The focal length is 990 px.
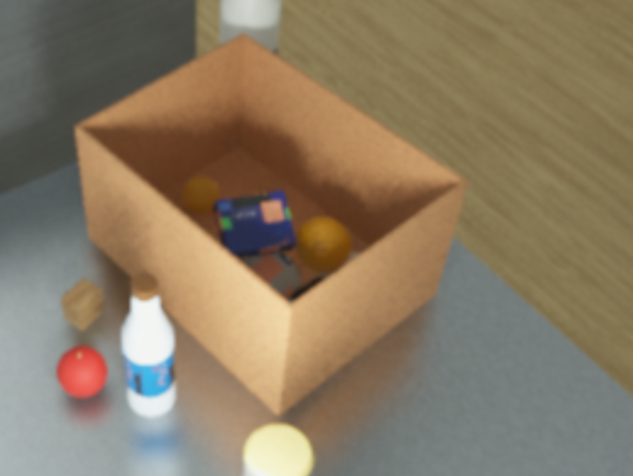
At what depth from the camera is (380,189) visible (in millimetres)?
1375

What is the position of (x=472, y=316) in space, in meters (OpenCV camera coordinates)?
(0.207, 0.105, 1.396)

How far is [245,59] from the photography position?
1.442 meters

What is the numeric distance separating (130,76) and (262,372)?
83.4cm

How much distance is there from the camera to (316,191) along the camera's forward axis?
4.877ft

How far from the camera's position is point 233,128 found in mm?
1535

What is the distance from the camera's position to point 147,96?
1334 millimetres

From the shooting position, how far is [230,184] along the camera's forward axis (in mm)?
1519

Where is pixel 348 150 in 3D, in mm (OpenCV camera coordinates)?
(42, -120, 1380)

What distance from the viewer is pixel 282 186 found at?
1.525 metres

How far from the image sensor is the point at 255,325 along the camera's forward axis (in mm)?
1178

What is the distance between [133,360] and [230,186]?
433mm

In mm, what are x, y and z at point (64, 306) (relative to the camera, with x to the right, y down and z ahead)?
(-336, 93, 1299)

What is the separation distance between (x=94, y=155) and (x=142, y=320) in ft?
0.887

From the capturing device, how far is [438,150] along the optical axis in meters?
2.909
